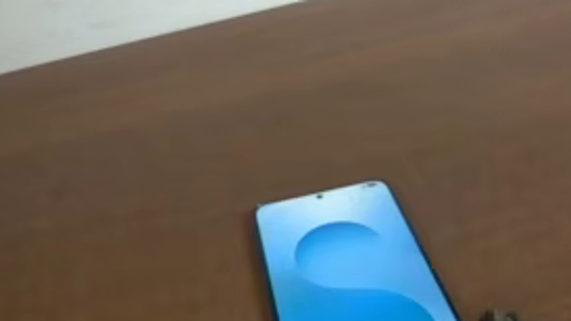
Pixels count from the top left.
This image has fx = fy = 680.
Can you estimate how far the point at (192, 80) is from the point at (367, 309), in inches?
Around 10.7 inches, point to point.
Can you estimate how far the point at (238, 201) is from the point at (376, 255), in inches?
Around 3.6 inches, point to point.
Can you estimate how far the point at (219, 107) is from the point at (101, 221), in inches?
Around 5.3 inches, point to point.
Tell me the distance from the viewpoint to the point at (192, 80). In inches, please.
Somewhere near 21.0 inches.
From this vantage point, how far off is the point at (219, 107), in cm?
49.2 centimetres from the camera.
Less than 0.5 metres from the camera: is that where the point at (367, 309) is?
yep
